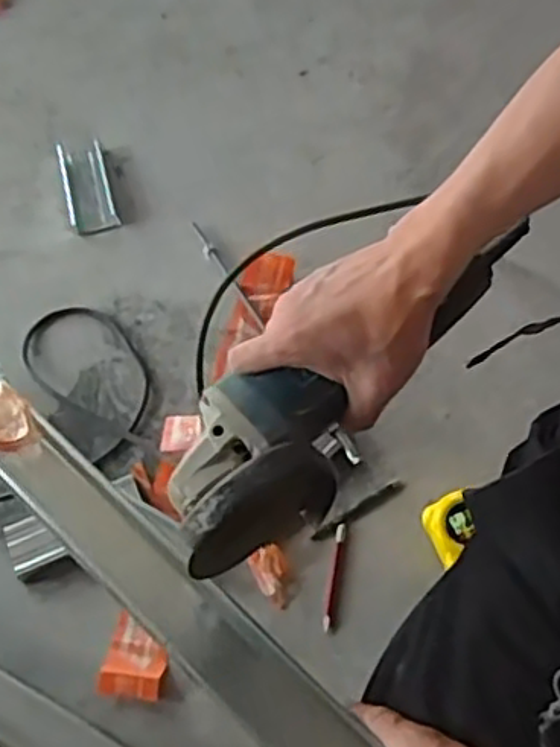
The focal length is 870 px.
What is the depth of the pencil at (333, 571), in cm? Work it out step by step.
Opposite edges: (342, 521), (327, 635)
Actual size across the view ≈ 10.3 cm
Size in pixels = √((342 - 327)² + (635 - 521)²) = 115 px
Distance = focal length · actual size / size in pixels = 870 · 10.3 / 115 = 77.9 cm
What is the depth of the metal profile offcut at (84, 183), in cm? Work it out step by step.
Opposite edges: (83, 146), (99, 234)
Actual size across the view ≈ 9.9 cm
Size in pixels = √((99 - 83)² + (234 - 146)²) = 89 px
Distance = focal length · actual size / size in pixels = 870 · 9.9 / 89 = 96.8 cm
